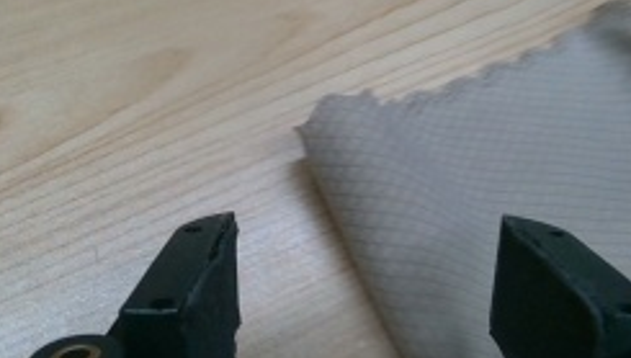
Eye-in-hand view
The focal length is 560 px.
Q: How far is the point at [212, 194] from the point at [348, 124] (mm)?
A: ~38 mm.
Q: What's the camera depth reading for the point at [135, 37] (mm)?
A: ~158 mm.
Q: How far off is the point at [575, 153] from whoever took this picture (mm)?
A: ~154 mm.
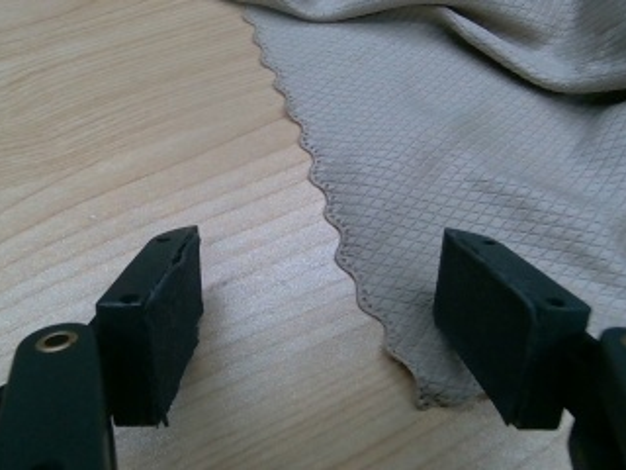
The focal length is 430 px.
Q: How far is the point at [503, 294] from the point at [108, 51] (mm)?
A: ~156 mm.
Q: What's the camera depth reading for the point at [493, 175] (mm)?
A: ~133 mm.
Q: How far off is the point at [108, 51] from whoever took this picture (mm)?
A: ~153 mm.
